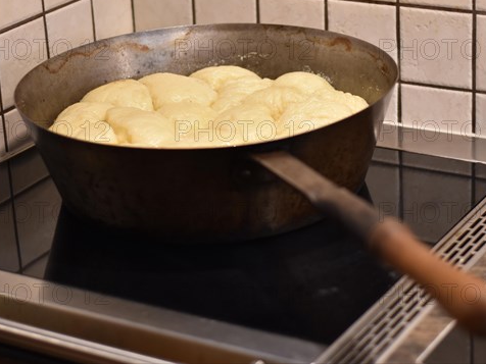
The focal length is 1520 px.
[INFO] larger camera distance the pan rim or the metal pan: pan rim
[INFO] depth reading for the dough ball at x=310, y=115 (m): 1.110
[INFO] the dough ball at x=310, y=115 ↔ the risen dough at x=207, y=109 distance (m): 0.087
[INFO] max dimension of the risen dough at x=207, y=109 (m): 0.230
[INFO] lens-to-risen dough at x=207, y=109 distance (m): 1.150
